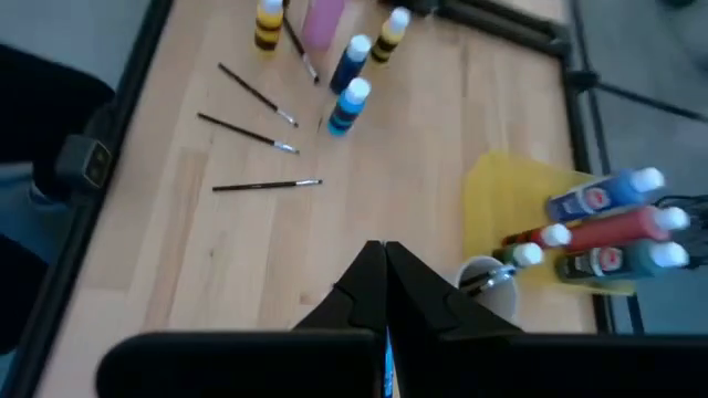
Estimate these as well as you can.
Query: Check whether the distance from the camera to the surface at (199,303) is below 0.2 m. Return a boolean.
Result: false
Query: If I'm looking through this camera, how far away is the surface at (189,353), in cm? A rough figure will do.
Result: 3 cm
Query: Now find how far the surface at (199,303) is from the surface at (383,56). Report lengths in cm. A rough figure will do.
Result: 44 cm
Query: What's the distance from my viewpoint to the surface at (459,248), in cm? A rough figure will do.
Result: 53 cm
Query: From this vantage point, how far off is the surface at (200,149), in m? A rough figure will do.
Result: 0.46 m
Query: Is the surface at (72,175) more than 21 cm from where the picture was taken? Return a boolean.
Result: true
